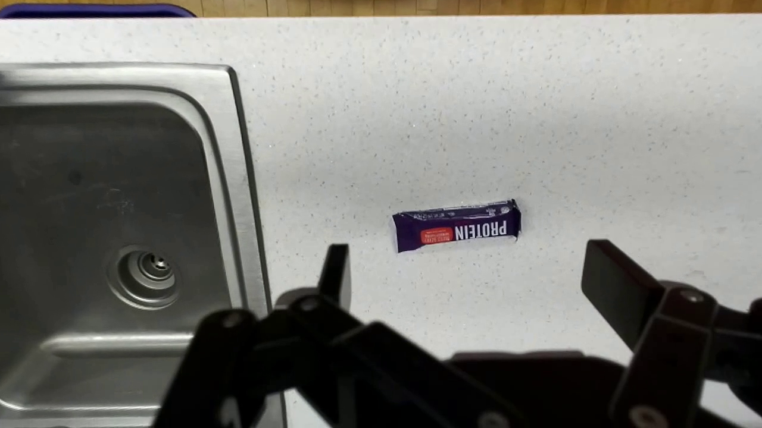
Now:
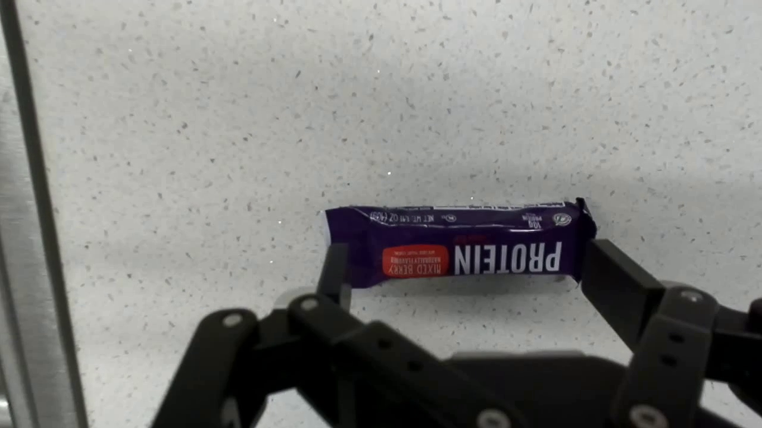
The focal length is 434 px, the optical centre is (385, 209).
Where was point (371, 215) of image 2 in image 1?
[414, 215]
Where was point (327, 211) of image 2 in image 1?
[392, 215]
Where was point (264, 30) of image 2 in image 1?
[359, 137]
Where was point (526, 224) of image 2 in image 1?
[488, 214]
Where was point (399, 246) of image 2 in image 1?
[428, 229]
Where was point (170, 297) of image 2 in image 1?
[317, 263]
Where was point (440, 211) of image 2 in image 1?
[446, 211]
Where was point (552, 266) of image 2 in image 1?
[503, 232]
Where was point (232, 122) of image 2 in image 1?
[345, 179]
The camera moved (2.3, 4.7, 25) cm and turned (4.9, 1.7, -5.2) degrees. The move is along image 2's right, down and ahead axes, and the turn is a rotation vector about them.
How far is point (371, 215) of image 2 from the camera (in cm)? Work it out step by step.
Match in image 1: (414, 215)
Lens distortion: small
Corrected for the turn = (414, 215) rotated by (-4.9, -1.7, 5.2) degrees = (399, 254)
Shift in y = 254 - 215 = 39 px
Pixels from centre = 254 - 209 = 45 px
Depth = (focal length * move down - pixels from centre * move ahead) / shift = (434 * 4.7 - 45 * 25) / 39 = (2039.8 - 1125) / 39 = 914.8 / 39 = 23.5 cm
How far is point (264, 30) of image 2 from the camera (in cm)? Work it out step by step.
Match in image 1: (359, 137)
Lens distortion: small
Corrected for the turn = (359, 137) rotated by (-4.9, -1.7, 5.2) degrees = (351, 172)
Shift in y = 172 - 30 = 142 px
Pixels from centre = 172 - 209 = -37 px
Depth = (focal length * move down - pixels from centre * move ahead) / shift = (434 * 4.7 - (-37) * 25) / 142 = (2039.8 - (-925)) / 142 = 2964.8 / 142 = 20.9 cm
